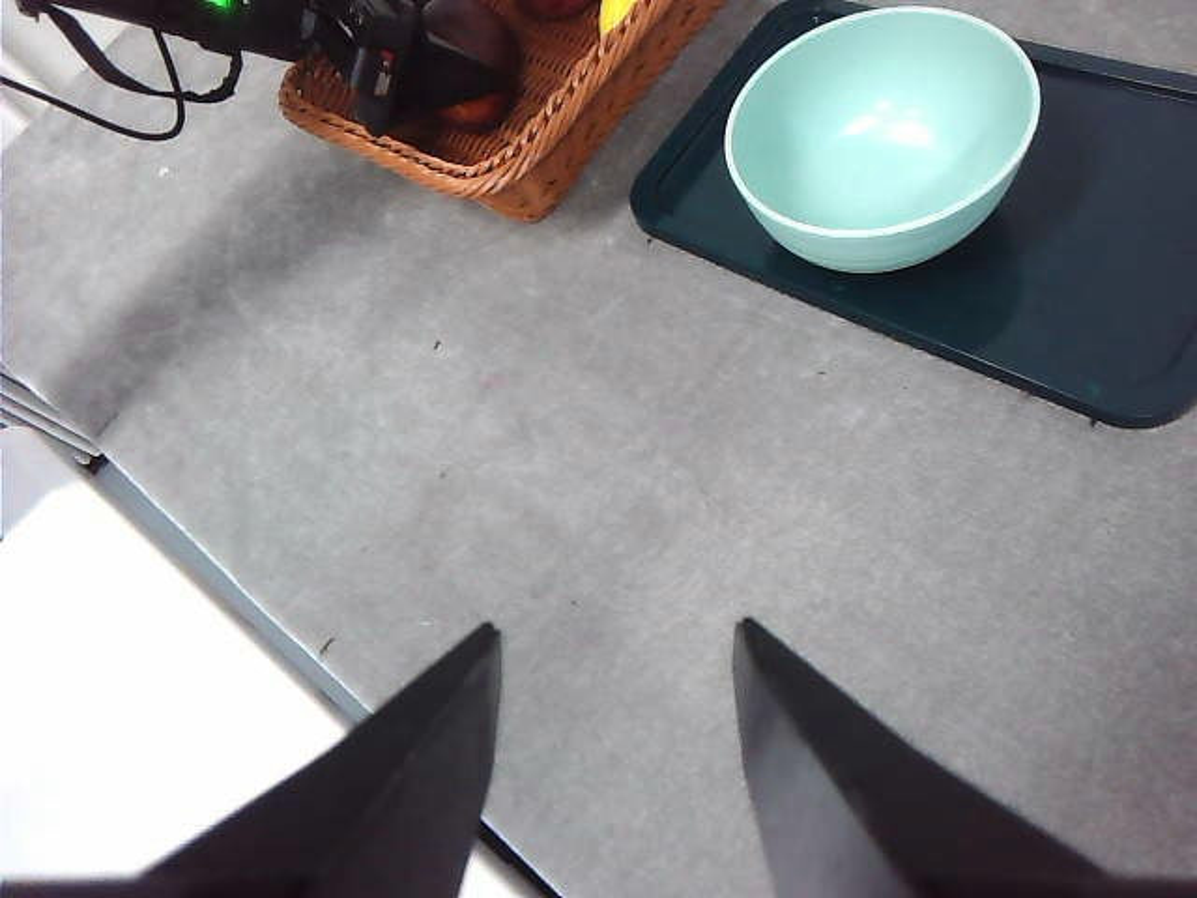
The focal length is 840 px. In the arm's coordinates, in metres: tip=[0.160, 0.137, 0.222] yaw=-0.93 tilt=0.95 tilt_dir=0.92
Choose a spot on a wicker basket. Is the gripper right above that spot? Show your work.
Wicker basket: at (584, 79)
Spot straight below the gripper: (819, 819)
Error right in the picture: about -0.063 m
Error up in the picture: about 0.315 m
Picture right, in the arm's axes = (cos(yaw), sin(yaw)) = (cos(-0.93), sin(-0.93)) = (0.598, -0.802)
Picture up, in the arm's axes = (-sin(yaw), cos(yaw)) = (0.802, 0.598)
Move = error right * picture right + error up * picture up = -0.063 * (0.598, -0.802) + 0.315 * (0.802, 0.598) = (0.215, 0.239) m
New position = tip + move = (0.160, 0.137) + (0.215, 0.239) = (0.375, 0.376) m
Distance to move = sqrt(0.215^2 + 0.239^2) = 0.321 m
Lined up (within 0.02 m)? 0.321 >= 0.02, so no
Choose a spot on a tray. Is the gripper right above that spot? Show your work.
Tray: at (1067, 300)
Spot straight below the gripper: (819, 819)
Error right in the picture: about 0.119 m
Error up in the picture: about 0.186 m
Picture right, in the arm's axes = (cos(yaw), sin(yaw)) = (cos(-0.93), sin(-0.93)) = (0.598, -0.802)
Picture up, in the arm's axes = (-sin(yaw), cos(yaw)) = (0.802, 0.598)
Move = error right * picture right + error up * picture up = 0.119 * (0.598, -0.802) + 0.186 * (0.802, 0.598) = (0.220, 0.016) m
New position = tip + move = (0.160, 0.137) + (0.220, 0.016) = (0.380, 0.153) m
Distance to move = sqrt(0.220^2 + 0.016^2) = 0.221 m
Lined up (within 0.02 m)? 0.221 >= 0.02, so no
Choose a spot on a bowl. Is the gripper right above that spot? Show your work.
Bowl: at (879, 135)
Spot straight below the gripper: (819, 819)
Error right in the picture: about 0.063 m
Error up in the picture: about 0.285 m
Picture right, in the arm's axes = (cos(yaw), sin(yaw)) = (cos(-0.93), sin(-0.93)) = (0.598, -0.802)
Picture up, in the arm's axes = (-sin(yaw), cos(yaw)) = (0.802, 0.598)
Move = error right * picture right + error up * picture up = 0.063 * (0.598, -0.802) + 0.285 * (0.802, 0.598) = (0.266, 0.120) m
New position = tip + move = (0.160, 0.137) + (0.266, 0.120) = (0.426, 0.257) m
Distance to move = sqrt(0.266^2 + 0.120^2) = 0.292 m
Lined up (within 0.02 m)? 0.292 >= 0.02, so no
